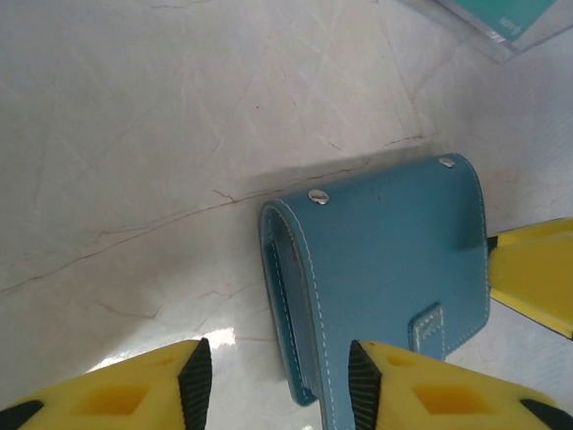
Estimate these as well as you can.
| extra camera distance the spot at (438, 70) compared to the spot at (366, 250) | 45 mm |
| the spot at (281, 270) camera depth | 122 mm |
| camera-to-spot at (370, 205) distance | 128 mm |
